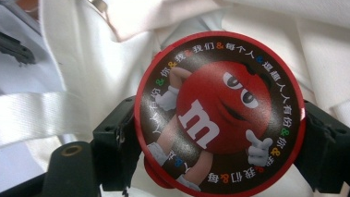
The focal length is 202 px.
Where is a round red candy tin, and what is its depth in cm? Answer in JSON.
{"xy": [219, 115], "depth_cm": 8.0}
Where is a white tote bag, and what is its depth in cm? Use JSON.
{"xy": [348, 61], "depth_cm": 14.8}
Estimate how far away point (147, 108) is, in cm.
8.1
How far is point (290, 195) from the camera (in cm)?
17.5
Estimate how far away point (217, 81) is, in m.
0.082
